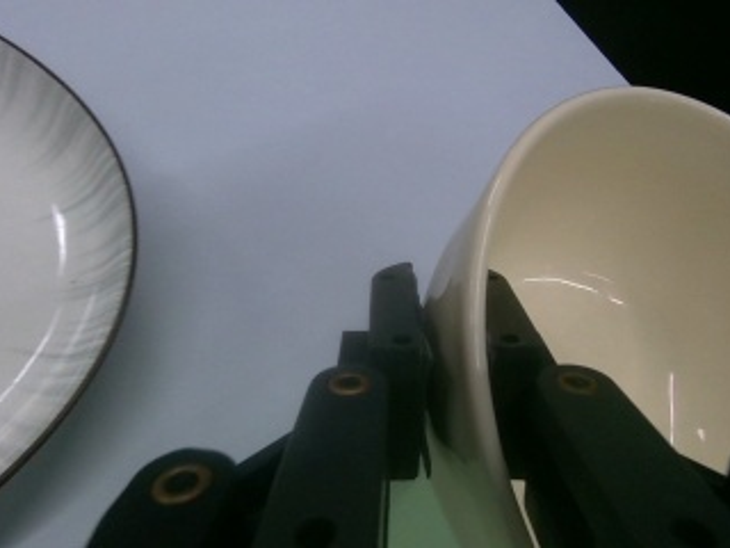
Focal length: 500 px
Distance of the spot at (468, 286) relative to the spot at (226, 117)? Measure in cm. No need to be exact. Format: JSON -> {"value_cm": 18}
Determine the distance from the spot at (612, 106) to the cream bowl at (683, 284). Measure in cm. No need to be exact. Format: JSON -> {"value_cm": 6}
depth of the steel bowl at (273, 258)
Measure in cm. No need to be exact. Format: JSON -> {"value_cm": null}
